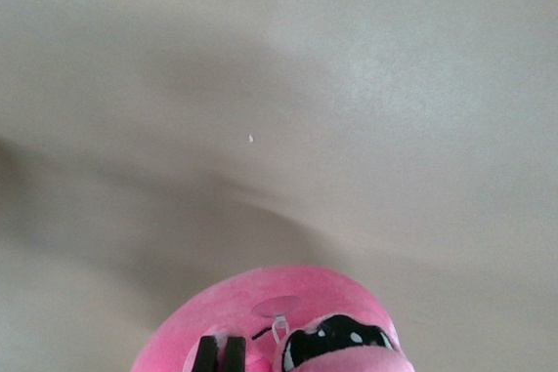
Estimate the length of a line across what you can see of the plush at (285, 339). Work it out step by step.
Actual span ~ 10.5 cm
Edge pixels: (160, 326), (402, 352)
Span in the image = sqrt((402 - 160)**2 + (352 - 326)**2) = 243 px
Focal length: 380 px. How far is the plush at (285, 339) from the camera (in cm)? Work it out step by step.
Depth = focal length * actual span / span in the image = 380 * 10.5 / 243 = 16.4 cm
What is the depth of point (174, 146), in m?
0.346
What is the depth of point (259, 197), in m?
0.356
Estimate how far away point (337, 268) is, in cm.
37.4
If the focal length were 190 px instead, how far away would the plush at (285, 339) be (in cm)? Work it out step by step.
Depth = focal length * actual span / span in the image = 190 * 10.5 / 243 = 8.2 cm
